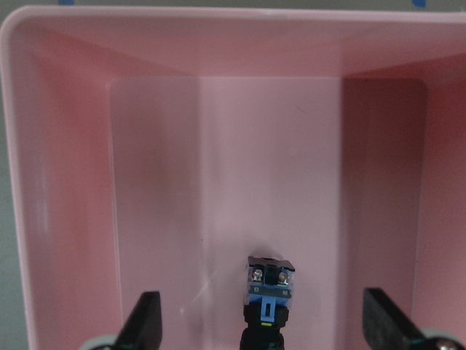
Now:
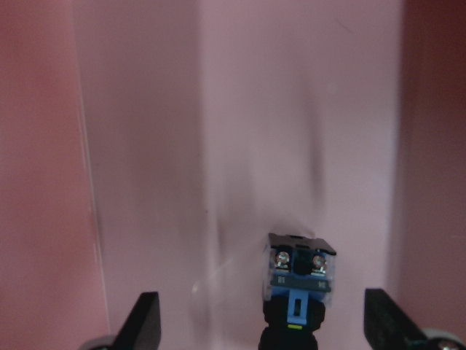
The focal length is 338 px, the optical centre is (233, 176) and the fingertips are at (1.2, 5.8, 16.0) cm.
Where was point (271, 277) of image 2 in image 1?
[249, 287]
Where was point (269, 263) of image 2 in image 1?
[248, 278]
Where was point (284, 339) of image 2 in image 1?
[259, 337]
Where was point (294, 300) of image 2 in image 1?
[265, 304]
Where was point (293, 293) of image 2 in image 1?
[265, 299]
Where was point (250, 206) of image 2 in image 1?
[235, 237]
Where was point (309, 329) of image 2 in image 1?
[277, 326]
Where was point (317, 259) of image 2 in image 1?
[282, 275]
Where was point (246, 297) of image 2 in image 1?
[230, 307]
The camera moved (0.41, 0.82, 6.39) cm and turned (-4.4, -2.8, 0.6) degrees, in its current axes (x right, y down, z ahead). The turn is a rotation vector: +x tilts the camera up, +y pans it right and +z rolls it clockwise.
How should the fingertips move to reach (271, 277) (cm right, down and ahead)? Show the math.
In image 1: (249, 287)
Lens distortion: small
Without the rotation = (249, 287) rotated by (4.4, 2.8, -0.6) degrees = (266, 259)
Shift in y = 259 - 277 = -18 px
Pixels from centre = 259 - 176 = 83 px
Depth = (focal length * move down - pixels from centre * move ahead) / shift = (338 * 0.82 - 83 * 6.39) / (-18) = (277.16 - 530.37) / (-18) = -253.21 / (-18) = 14.1 cm
Right of the camera = (x - centre x) * depth / focal length = (271 - 233) * 14.1 / 338 = 1.6 cm
Down from the camera = (y - centre y) * depth / focal length = (277 - 176) * 14.1 / 338 = 4.2 cm
From the fingertips = (right, down, depth) - fingertips = (1.6, 4.2, 14.1) - (1.2, 5.8, 16.0) = (0.4, -1.6, -1.9) cm
Is that point where the fingertips would close? maybe
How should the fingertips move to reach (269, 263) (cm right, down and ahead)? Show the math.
In image 1: (248, 278)
Lens distortion: small
Without the rotation = (248, 278) rotated by (4.4, 2.8, -0.6) degrees = (265, 250)
Shift in y = 250 - 263 = -13 px
Pixels from centre = 250 - 176 = 74 px
Depth = (focal length * move down - pixels from centre * move ahead) / shift = (338 * 0.82 - 74 * 6.39) / (-13) = (277.16 - 472.86) / (-13) = -195.7 / (-13) = 15.1 cm
Right of the camera = (x - centre x) * depth / focal length = (269 - 233) * 15.1 / 338 = 1.6 cm
Down from the camera = (y - centre y) * depth / focal length = (263 - 176) * 15.1 / 338 = 3.9 cm
From the fingertips = (right, down, depth) - fingertips = (1.6, 3.9, 15.1) - (1.2, 5.8, 16.0) = (0.4, -1.9, -0.9) cm
Is that point where the fingertips would close? no
